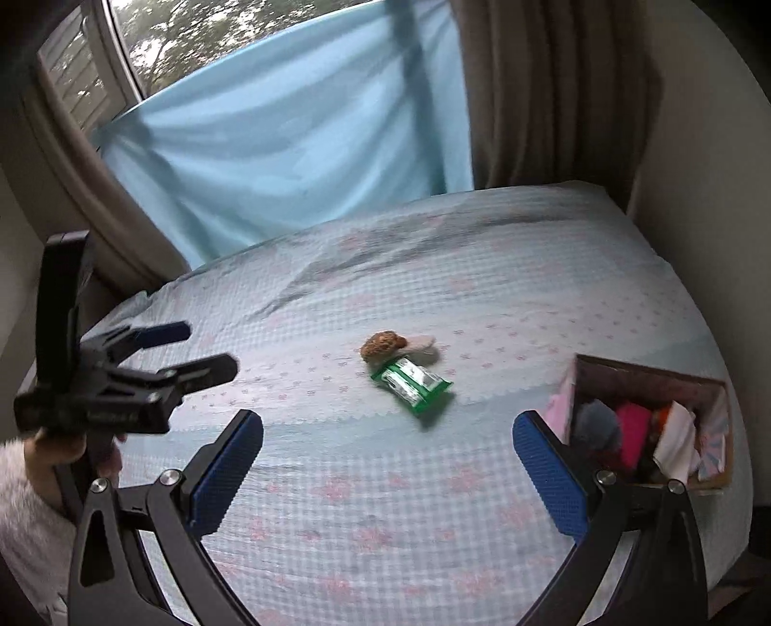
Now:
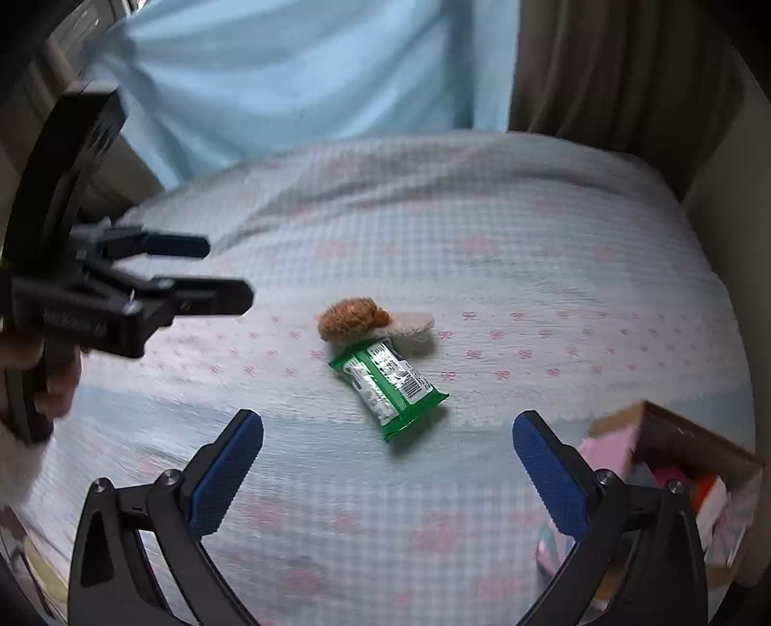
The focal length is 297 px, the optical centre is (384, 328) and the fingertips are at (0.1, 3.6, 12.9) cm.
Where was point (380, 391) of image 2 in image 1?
[409, 387]
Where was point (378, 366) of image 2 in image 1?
[405, 372]
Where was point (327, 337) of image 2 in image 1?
[368, 359]
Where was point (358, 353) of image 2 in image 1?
[390, 366]
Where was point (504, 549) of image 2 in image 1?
[513, 482]
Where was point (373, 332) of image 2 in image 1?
[397, 351]
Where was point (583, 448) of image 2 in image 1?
[553, 403]
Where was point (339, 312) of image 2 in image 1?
[374, 341]
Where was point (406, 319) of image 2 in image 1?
[417, 340]
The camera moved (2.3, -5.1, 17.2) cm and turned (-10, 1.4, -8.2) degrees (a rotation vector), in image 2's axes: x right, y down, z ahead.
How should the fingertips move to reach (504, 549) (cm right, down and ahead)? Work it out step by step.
In image 1: (513, 482)
Lens distortion: too large to triangulate
Estimated depth ≈ 22.7 cm
Right of the camera ≈ 12.6 cm
Down from the camera ≈ 23.2 cm
From the fingertips = (right, down, depth) − fingertips = (12.6, 23.2, 22.7) − (0.1, 3.6, 12.9) = (12.5, 19.6, 9.8) cm
Would the fingertips close on that exact spot? no
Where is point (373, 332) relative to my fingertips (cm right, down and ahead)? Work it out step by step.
In image 1: (397, 351)
Lens distortion: small
Without the rotation = (397, 351) rotated by (10, -1.4, 8.2) degrees = (390, 300)
Disparity in y = 300 − 332 = -32 px
Pixels from centre = 300 − 328 = -28 px
Depth = (focal length × move down − pixels from centre × move ahead) ÷ disparity = (297 × (-5.1) − (-28) × 17.2) ÷ (-32) = (-1514.7 − (-481.6)) ÷ (-32) = -1033.1 ÷ (-32) = 32.3 cm
Right of the camera = (x − centre x) × depth ÷ focal length = (373 − 384) × 32.3 ÷ 297 = -1.2 cm
Down from the camera = (y − centre y) × depth ÷ focal length = (332 − 328) × 32.3 ÷ 297 = 0.4 cm
From the fingertips = (right, down, depth) − fingertips = (-1.2, 0.4, 32.3) − (0.1, 3.6, 12.9) = (-1.3, -3.2, 19.4) cm
Would the fingertips close on that exact spot? no
